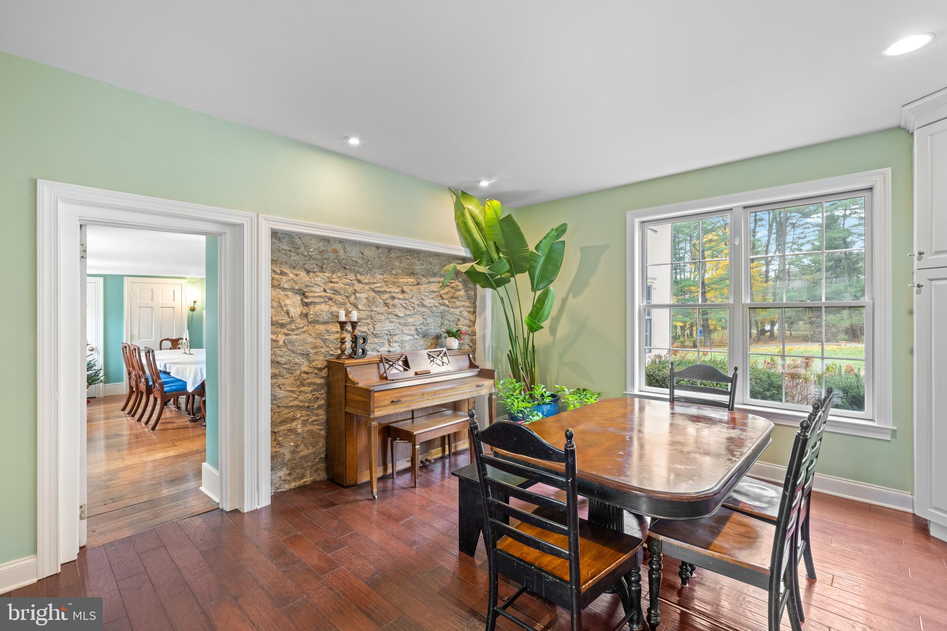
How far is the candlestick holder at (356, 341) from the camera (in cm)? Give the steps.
Edge pixels: (357, 320), (357, 358)
Physical size ≈ 33.6 cm
Size in pixels = 358 − 320 = 38 px
Focal length ≈ 420 px
Depth = focal length × physical size / size in pixels = 420 × 33.6 / 38 = 371.4 cm
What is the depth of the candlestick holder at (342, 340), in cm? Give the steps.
Edge pixels: (342, 320), (342, 359)
Physical size ≈ 33.4 cm
Size in pixels = 359 − 320 = 39 px
Depth = focal length × physical size / size in pixels = 420 × 33.4 / 39 = 359.7 cm
